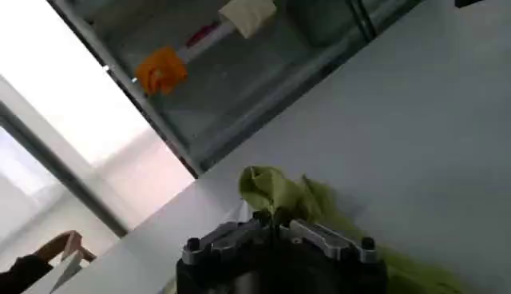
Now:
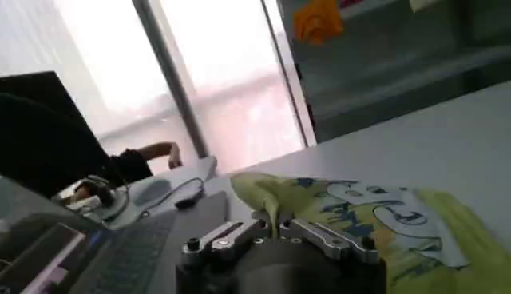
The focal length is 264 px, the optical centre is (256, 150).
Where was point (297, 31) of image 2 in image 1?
[144, 86]
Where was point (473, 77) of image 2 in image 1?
[331, 71]
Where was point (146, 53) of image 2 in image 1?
[10, 146]
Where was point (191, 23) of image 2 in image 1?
[51, 101]
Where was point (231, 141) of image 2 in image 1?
[143, 201]
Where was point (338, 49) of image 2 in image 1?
[206, 83]
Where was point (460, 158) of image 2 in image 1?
[234, 205]
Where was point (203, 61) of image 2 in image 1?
[80, 134]
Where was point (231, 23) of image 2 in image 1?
[96, 88]
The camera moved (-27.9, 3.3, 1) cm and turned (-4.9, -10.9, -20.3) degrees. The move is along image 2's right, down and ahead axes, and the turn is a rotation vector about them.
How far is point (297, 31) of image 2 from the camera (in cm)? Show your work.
In image 1: (144, 86)
Lens distortion: small
With the camera's turn undone = (144, 86) rotated by (4.9, 10.9, 20.3) degrees = (228, 40)
Disparity in x = 228 − 297 = -69 px
Pixels from centre = 228 − 256 = -28 px
Depth = (focal length × move right − pixels from centre × move ahead) / disparity = (264 × (-27.9) − (-28) × 1) / (-69) = (-7365.6 − (-28)) / (-69) = -7337.6 / (-69) = 106.3 cm
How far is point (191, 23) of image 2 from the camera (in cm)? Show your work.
In image 1: (51, 101)
Lens distortion: small
With the camera's turn undone = (51, 101) rotated by (4.9, 10.9, 20.3) degrees = (146, 30)
Disparity in x = 146 − 191 = -45 px
Pixels from centre = 146 − 256 = -110 px
Depth = (focal length × move right − pixels from centre × move ahead) / disparity = (264 × (-27.9) − (-110) × 1) / (-45) = (-7365.6 − (-110)) / (-45) = -7255.6 / (-45) = 161.2 cm
